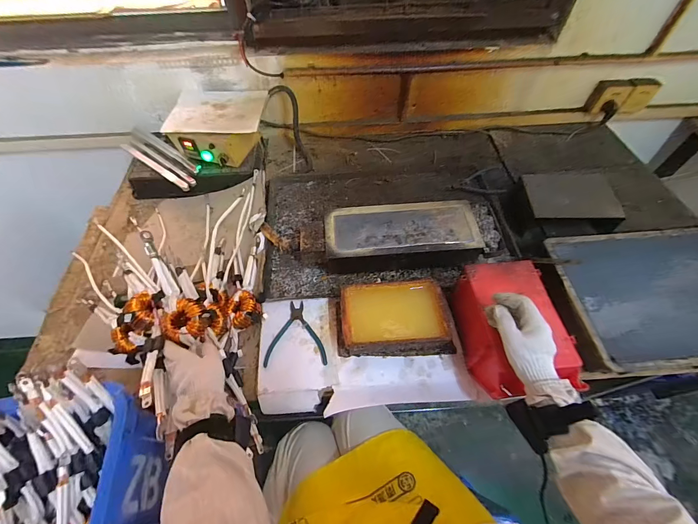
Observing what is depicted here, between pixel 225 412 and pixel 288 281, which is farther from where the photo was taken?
pixel 288 281

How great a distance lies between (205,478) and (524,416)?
1.446 ft

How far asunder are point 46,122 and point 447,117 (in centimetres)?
133.6

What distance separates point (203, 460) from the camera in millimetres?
382

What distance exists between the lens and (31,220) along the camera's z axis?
1142 mm

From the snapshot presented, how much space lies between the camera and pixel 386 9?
2.638ft

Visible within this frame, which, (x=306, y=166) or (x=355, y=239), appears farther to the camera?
(x=306, y=166)

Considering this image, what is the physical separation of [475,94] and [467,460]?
4.401 ft

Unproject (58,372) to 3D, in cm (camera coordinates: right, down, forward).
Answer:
(-39.7, 15.0, 43.0)

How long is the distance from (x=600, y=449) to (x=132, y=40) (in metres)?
1.364

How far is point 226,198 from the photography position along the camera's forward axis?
896 mm

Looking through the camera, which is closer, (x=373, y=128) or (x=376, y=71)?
(x=376, y=71)

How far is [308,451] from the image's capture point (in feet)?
2.135

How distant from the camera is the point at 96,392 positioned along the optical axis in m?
0.465

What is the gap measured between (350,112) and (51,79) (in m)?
0.880

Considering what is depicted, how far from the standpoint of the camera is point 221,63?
0.894m

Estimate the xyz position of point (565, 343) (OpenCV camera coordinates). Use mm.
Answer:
(366, 138, 533)

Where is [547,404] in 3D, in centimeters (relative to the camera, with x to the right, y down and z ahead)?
(27.5, 19.8, 43.6)

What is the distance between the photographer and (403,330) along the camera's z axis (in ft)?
1.961

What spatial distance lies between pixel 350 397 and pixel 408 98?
0.898m

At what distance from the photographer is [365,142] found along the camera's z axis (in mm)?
1047

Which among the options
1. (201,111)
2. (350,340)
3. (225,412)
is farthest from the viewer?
(201,111)

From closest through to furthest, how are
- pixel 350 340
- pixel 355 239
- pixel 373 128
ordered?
pixel 350 340 → pixel 355 239 → pixel 373 128
